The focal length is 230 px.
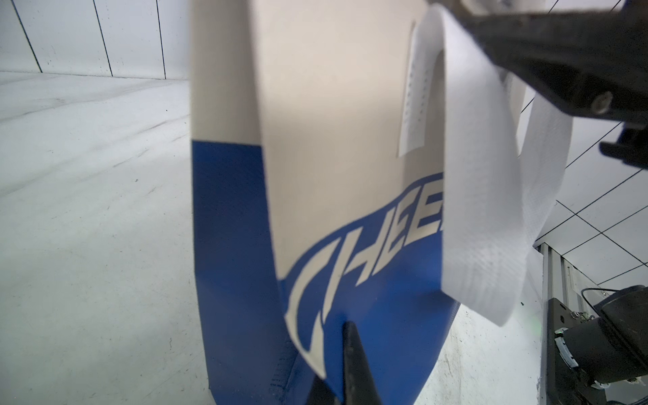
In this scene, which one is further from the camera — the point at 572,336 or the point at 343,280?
the point at 572,336

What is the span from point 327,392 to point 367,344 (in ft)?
0.18

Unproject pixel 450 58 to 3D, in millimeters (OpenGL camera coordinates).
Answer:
(31, 37, -62)

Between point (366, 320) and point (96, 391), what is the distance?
0.601ft

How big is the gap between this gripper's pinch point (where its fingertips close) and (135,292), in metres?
0.19

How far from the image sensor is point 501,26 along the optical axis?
6.2 cm

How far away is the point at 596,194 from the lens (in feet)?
1.52

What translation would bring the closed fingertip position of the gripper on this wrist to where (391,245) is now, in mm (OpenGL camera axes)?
(25, 33, -9)

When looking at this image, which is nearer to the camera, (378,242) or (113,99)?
(378,242)

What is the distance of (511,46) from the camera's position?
6.5cm

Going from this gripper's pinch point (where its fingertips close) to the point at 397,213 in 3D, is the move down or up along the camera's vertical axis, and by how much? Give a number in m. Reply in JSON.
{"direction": "up", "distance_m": 0.047}

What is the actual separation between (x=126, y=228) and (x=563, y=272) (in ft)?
2.46

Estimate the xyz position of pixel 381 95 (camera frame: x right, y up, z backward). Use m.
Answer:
(0.013, 0.028, -0.062)

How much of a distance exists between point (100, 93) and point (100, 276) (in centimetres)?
27.7

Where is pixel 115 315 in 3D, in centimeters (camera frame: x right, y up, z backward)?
(-16.8, -8.0, -17.3)

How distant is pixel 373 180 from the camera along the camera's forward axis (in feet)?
0.24

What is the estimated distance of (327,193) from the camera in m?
0.06

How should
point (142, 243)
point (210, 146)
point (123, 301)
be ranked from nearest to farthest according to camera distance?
1. point (210, 146)
2. point (123, 301)
3. point (142, 243)

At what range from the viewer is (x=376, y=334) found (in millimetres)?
116

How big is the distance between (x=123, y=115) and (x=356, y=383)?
0.41 meters

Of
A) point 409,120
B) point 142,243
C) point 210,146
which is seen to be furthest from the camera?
point 142,243

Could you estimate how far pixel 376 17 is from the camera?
54 millimetres

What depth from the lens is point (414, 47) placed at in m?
0.07

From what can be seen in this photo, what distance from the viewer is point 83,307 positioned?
0.17m

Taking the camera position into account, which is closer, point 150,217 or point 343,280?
point 343,280

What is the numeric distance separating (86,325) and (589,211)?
2.576 ft

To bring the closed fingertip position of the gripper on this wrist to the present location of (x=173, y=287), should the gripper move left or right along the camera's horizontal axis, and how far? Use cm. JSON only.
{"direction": "left", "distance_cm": 14.3}
